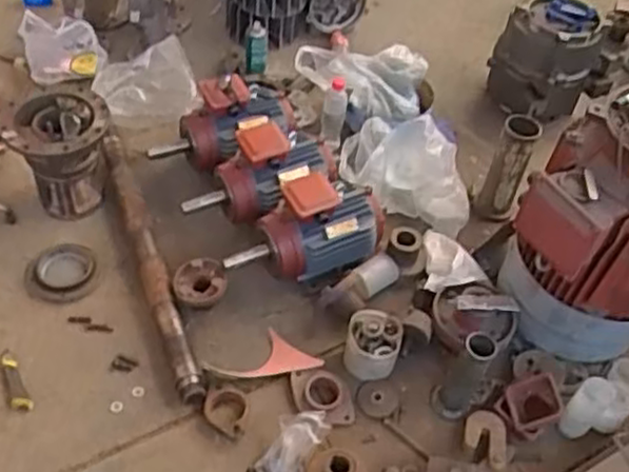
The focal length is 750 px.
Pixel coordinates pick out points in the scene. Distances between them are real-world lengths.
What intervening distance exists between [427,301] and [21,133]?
0.96m

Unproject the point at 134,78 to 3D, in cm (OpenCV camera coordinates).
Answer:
(-50.2, -43.9, 211.0)

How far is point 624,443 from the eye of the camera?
149.0cm

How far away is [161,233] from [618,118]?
1.07 metres

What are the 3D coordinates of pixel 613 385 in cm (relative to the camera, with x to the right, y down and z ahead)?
(60.2, 30.0, 150.3)

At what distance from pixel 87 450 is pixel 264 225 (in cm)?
59.5

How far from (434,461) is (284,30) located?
1.39 meters

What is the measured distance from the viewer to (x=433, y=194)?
1919 millimetres

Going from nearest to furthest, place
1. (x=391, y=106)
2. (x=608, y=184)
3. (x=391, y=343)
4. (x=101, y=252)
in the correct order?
(x=608, y=184) < (x=391, y=343) < (x=101, y=252) < (x=391, y=106)

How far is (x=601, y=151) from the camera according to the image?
1.39m

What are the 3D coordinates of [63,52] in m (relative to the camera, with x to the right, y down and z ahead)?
(-0.684, -0.501, 2.066)

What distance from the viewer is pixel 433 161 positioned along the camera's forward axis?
1.93 m

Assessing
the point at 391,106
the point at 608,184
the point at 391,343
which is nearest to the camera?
the point at 608,184

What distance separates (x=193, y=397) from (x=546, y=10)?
4.810 feet

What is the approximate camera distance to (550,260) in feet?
4.65

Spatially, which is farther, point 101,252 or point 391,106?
point 391,106

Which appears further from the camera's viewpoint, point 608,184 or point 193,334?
point 193,334

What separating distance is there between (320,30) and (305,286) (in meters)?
1.03

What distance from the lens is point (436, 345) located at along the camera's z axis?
164.3 cm

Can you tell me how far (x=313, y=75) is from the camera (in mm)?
2112

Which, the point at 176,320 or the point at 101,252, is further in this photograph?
the point at 101,252

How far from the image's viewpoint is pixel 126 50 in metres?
2.23

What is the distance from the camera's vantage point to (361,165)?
6.357 feet
